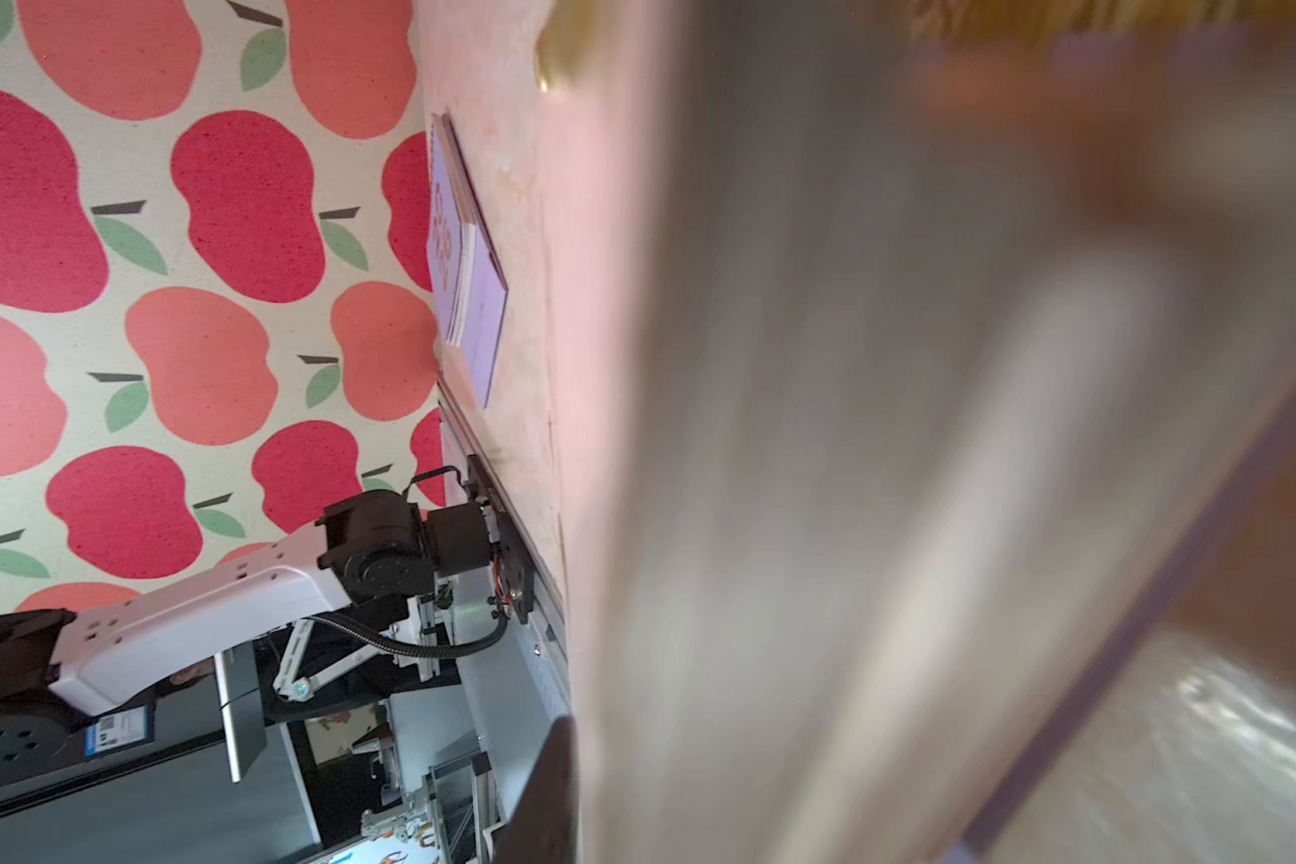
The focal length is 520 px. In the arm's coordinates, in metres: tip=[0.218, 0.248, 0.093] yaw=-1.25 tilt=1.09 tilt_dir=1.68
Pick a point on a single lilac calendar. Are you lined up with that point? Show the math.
Single lilac calendar: at (469, 265)
Where the gripper would land if lowered straight down: (911, 618)
Error right in the picture ≈ -0.416 m
Error up in the picture ≈ 0.098 m
Picture right, in the arm's axes = (cos(yaw), sin(yaw)) = (cos(-1.25), sin(-1.25)) = (0.315, -0.949)
Picture up, in the arm's axes = (-sin(yaw), cos(yaw)) = (0.949, 0.315)
Move = error right * picture right + error up * picture up = -0.416 * (0.315, -0.949) + 0.098 * (0.949, 0.315) = (-0.038, 0.426) m
New position = tip + move = (0.218, 0.248) + (-0.038, 0.426) = (0.180, 0.674) m
Length of the move = sqrt((-0.038)^2 + 0.426^2) = 0.428 m
Lined up (within 0.02 m)? 0.428 >= 0.02, so no
